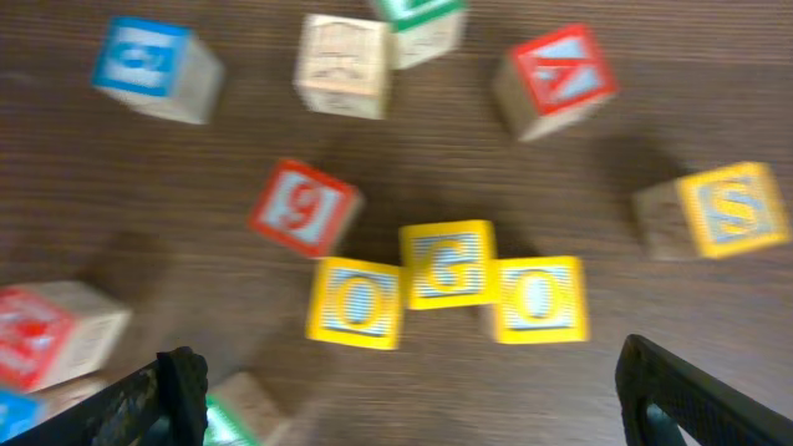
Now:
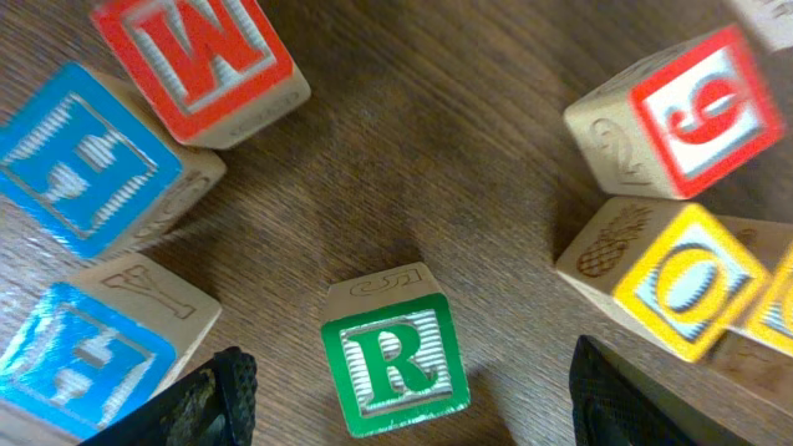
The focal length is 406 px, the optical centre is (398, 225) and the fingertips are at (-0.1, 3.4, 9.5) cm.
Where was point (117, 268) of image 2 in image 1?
out of view
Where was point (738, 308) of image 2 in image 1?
[398, 299]
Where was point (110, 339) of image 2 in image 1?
out of view
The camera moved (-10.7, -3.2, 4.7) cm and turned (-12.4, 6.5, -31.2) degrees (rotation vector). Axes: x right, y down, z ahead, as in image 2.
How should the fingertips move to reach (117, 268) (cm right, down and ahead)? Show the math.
In image 1: out of view, so can't triangulate
Depth by eye: about 10.2 cm
Right of the camera = (x - centre x) * depth / focal length = (117 - 398) * 10.2 / 406 = -7.1 cm
Down from the camera = (y - centre y) * depth / focal length = (268 - 225) * 10.2 / 406 = 1.1 cm
Offset = (right, down, depth) - fingertips = (-7.1, 1.1, 10.2) - (-0.1, 3.4, 9.5) = (-7.0, -2.3, 0.7) cm
Between the fingers? no
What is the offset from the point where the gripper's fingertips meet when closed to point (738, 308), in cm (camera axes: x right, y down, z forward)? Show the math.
In image 1: (398, 299)
Lens distortion: small
Without the rotation = (398, 299) rotated by (12.4, -6.5, 31.2) degrees = (339, 192)
Shift in x = 339 - 738 = -399 px
Pixels from centre = 339 - 398 = -59 px
Depth = (focal length * move right - pixels from centre * move ahead) / shift = (406 * (-10.7) - (-59) * 4.7) / (-399) = (-4344.2 - (-277.3)) / (-399) = -4066.9 / (-399) = 10.2 cm
Right of the camera: about 8.7 cm
Down from the camera: about 2.1 cm
Offset = (right, down, depth) - fingertips = (8.7, 2.1, 10.2) - (-0.1, 3.4, 9.5) = (8.8, -1.3, 0.7) cm
Between the fingers? no
